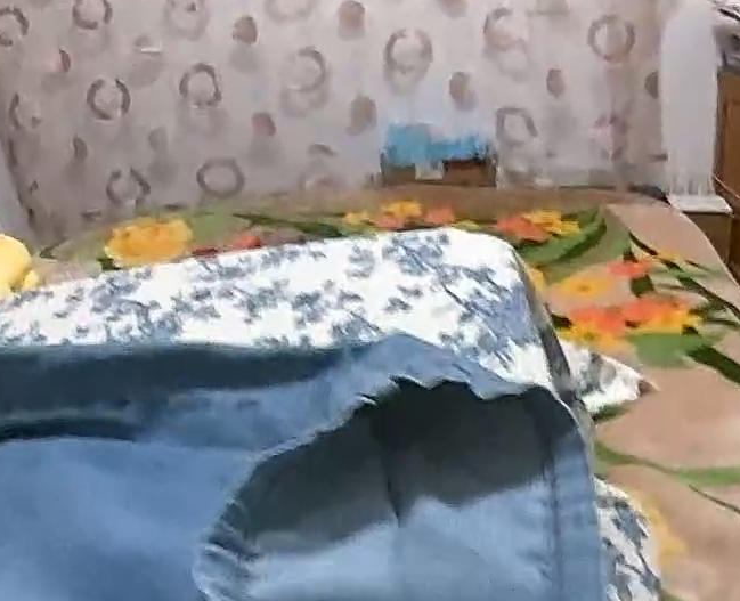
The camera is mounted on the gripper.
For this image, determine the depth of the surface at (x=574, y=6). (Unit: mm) approx. 1964mm
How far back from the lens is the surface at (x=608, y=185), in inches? approx. 84.8in
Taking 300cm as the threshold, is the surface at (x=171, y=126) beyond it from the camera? no
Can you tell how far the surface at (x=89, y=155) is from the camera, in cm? approx. 226.0cm
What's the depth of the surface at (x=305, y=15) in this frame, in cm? approx. 205.1cm
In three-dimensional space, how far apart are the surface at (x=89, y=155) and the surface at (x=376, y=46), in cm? approx. 96.3cm
